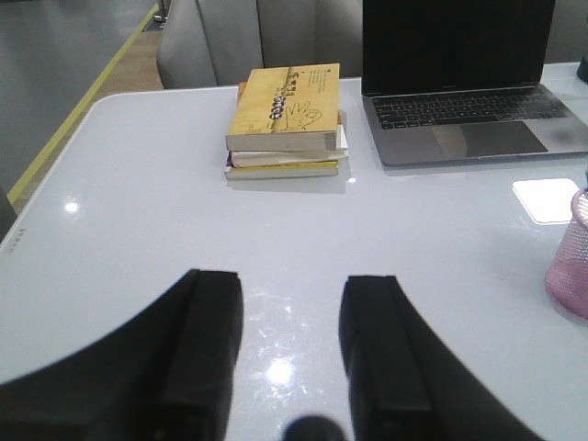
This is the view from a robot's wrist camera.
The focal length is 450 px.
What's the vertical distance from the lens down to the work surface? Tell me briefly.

The camera is at 0.36 m.

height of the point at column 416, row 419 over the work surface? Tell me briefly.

It's 0.29 m up.

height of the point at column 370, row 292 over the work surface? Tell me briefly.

It's 0.27 m up.

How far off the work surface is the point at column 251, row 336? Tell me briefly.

Its height is 0.00 m.

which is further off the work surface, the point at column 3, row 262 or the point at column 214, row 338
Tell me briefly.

The point at column 214, row 338 is higher.

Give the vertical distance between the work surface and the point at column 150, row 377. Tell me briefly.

It's 0.29 m up.

